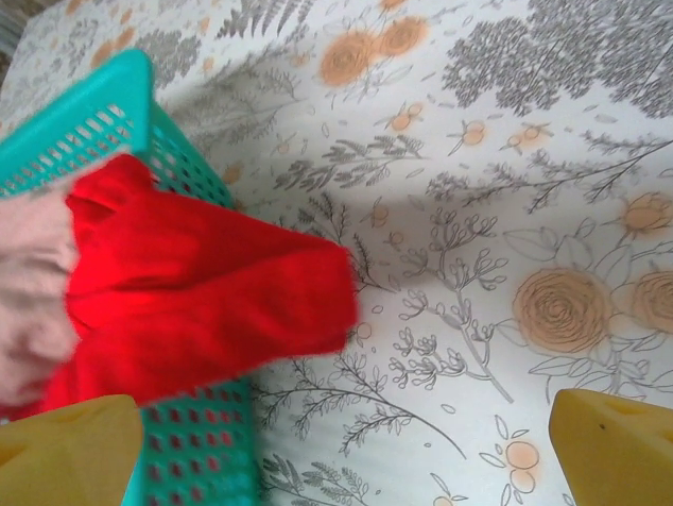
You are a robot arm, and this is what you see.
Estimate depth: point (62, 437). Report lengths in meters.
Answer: 0.071 m
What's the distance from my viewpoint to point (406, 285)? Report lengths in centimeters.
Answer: 22.3 cm
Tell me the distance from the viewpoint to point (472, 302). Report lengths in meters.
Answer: 0.204 m
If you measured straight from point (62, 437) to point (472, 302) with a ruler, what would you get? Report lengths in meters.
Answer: 0.176 m
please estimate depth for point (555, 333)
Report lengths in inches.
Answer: 7.2 in
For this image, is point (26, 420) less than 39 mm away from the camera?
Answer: No
